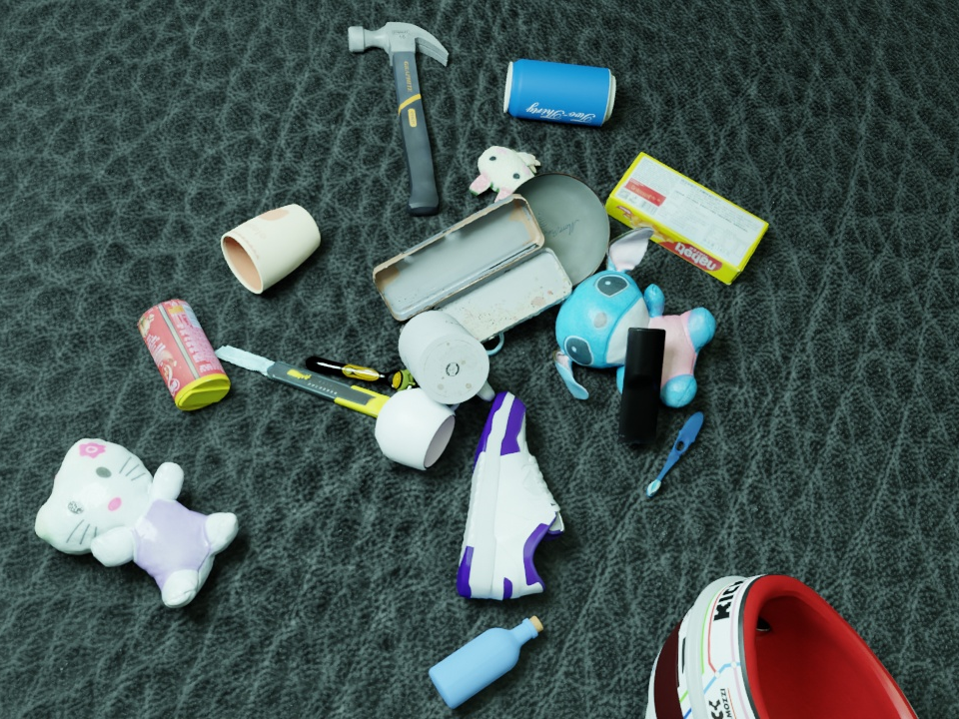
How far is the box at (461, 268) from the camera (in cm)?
113.6
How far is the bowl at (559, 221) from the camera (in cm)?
118.9
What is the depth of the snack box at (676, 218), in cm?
123.8
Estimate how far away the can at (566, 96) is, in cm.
128.2
